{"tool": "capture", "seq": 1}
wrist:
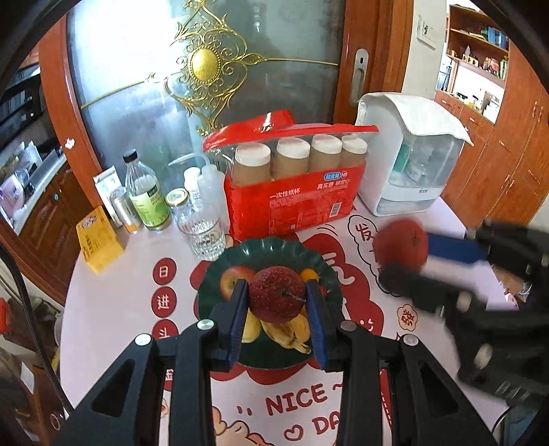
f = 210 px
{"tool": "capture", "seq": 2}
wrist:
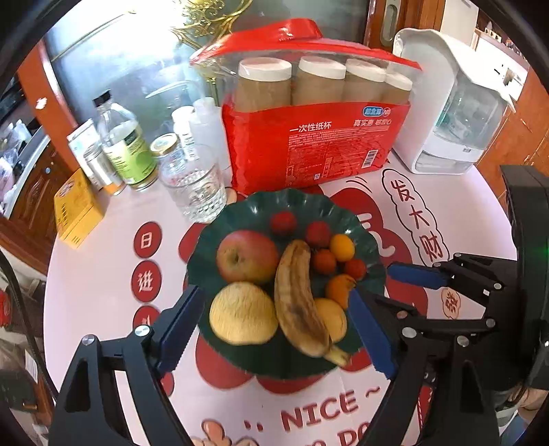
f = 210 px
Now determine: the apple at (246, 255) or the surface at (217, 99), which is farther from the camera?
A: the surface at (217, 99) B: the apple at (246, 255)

A: the surface at (217, 99)

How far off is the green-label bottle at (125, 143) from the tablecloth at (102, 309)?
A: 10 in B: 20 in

A: 10 in

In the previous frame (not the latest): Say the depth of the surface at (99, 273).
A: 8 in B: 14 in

B: 14 in

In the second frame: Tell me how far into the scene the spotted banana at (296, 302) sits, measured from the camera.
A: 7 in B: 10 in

A: 7 in

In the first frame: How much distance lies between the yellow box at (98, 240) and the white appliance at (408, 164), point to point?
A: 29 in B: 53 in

A: 29 in

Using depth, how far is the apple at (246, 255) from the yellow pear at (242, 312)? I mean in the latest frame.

2 in

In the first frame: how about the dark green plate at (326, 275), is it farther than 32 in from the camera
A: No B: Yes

A: No

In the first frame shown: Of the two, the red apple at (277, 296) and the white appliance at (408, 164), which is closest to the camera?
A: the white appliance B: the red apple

B: the red apple

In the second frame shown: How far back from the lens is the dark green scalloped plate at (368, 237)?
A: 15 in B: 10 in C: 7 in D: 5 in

B: 10 in

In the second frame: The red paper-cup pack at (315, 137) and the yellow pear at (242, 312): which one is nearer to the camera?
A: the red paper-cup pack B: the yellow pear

B: the yellow pear

